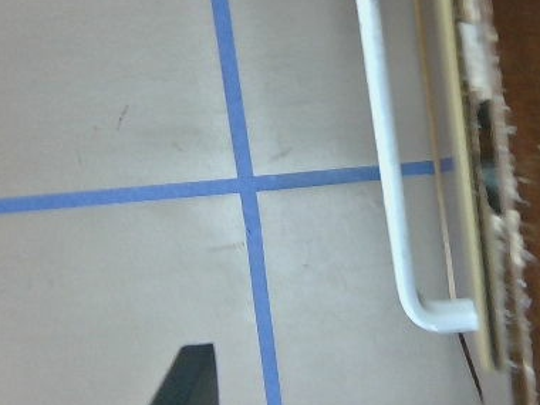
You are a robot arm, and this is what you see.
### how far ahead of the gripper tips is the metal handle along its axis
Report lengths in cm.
Around 10.8 centimeters forward.

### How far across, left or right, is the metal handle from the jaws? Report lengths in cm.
My estimate is 2.2 centimeters right.

